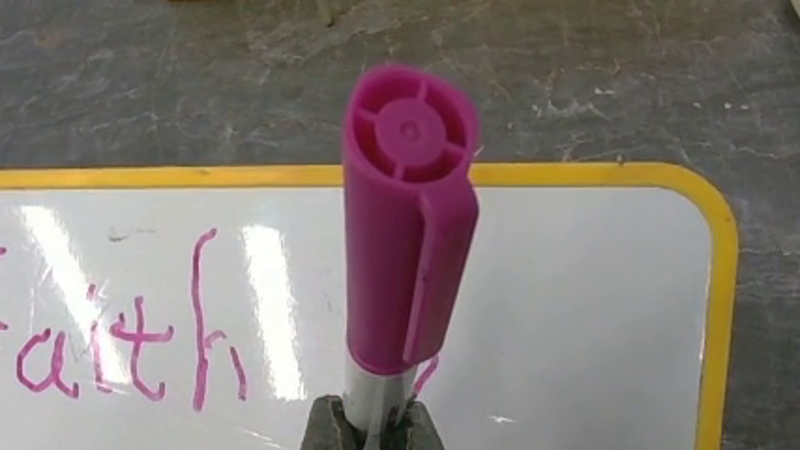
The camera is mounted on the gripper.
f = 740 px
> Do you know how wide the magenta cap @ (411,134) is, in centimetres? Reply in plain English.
The magenta cap @ (411,134) is approximately 1.3 centimetres in width.
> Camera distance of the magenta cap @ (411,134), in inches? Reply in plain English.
The magenta cap @ (411,134) is at a depth of 2.5 inches.
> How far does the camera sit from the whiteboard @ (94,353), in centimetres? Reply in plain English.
The estimated depth of the whiteboard @ (94,353) from the camera is 22.6 centimetres.
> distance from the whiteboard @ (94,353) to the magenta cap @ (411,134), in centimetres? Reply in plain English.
Measured in 3D, the distance from the whiteboard @ (94,353) to the magenta cap @ (411,134) is 18.8 centimetres.
